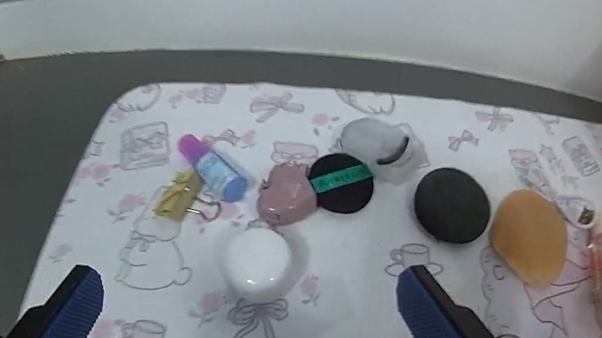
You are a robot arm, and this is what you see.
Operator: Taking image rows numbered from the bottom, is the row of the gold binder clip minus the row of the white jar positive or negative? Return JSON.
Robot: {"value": "positive"}
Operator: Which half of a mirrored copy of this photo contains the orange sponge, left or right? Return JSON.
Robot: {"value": "left"}
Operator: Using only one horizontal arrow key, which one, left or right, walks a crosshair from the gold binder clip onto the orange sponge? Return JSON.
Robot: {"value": "right"}
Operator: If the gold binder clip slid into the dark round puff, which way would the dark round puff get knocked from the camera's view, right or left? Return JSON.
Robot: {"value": "right"}
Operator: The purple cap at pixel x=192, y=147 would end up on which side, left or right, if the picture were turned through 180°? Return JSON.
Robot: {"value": "right"}
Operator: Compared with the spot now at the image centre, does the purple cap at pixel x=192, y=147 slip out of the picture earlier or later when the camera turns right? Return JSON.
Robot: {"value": "earlier"}
